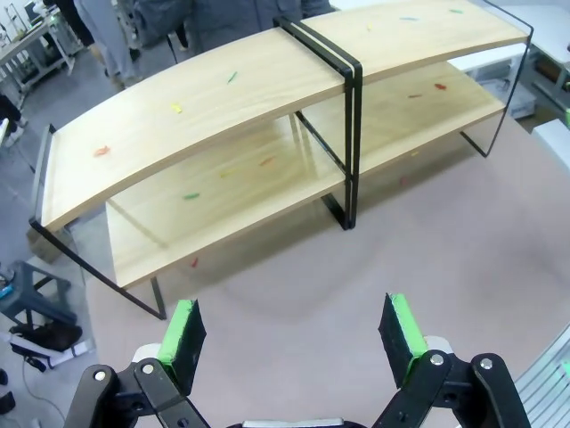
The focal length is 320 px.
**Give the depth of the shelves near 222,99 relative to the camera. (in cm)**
Approximately 36.0 cm

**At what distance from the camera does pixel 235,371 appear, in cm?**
Approximately 51.5 cm

